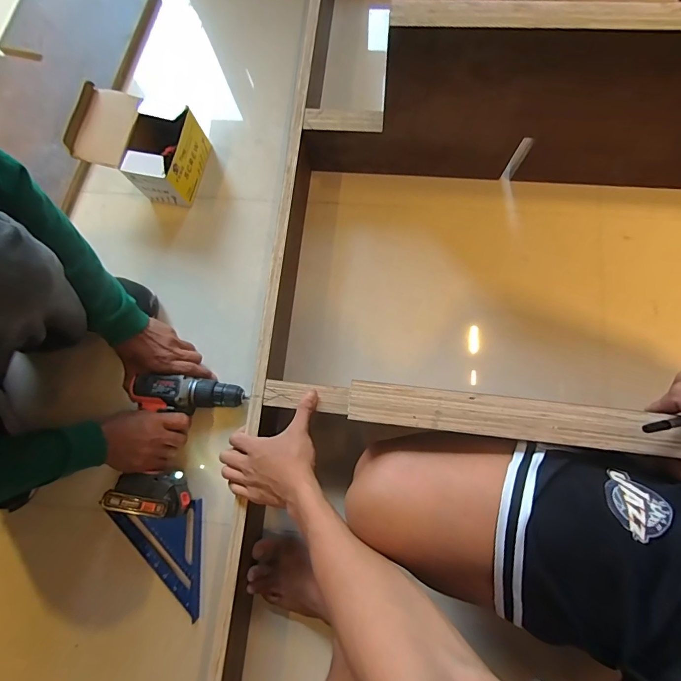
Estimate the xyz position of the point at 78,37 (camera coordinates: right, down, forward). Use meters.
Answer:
(-0.597, -0.690, 0.853)

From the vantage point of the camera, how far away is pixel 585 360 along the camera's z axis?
2.069 ft

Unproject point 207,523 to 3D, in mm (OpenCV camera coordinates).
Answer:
(-224, 309, 634)

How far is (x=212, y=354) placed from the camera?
0.696 metres

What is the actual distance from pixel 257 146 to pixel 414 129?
339 mm

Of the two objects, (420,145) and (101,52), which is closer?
(420,145)

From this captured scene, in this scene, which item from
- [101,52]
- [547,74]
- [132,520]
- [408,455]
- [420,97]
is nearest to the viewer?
[408,455]

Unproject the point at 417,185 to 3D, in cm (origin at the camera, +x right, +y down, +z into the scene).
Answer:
(15.0, -30.4, 73.6)

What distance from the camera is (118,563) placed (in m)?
0.632

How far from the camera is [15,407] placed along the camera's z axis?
0.669 metres

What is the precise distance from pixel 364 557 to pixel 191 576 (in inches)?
16.65

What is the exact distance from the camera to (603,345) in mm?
640

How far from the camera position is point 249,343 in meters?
0.711

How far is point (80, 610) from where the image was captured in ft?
1.936

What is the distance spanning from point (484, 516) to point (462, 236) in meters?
0.536

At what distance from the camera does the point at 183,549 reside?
628mm

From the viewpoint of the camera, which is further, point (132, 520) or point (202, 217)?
point (202, 217)

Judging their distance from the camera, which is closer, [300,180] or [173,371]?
[173,371]

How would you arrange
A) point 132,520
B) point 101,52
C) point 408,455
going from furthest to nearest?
point 101,52
point 132,520
point 408,455

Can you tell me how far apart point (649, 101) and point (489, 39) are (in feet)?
0.813

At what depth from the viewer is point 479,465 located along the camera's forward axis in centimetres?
35.5

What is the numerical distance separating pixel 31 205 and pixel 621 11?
0.744m

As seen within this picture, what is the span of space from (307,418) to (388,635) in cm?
28.6
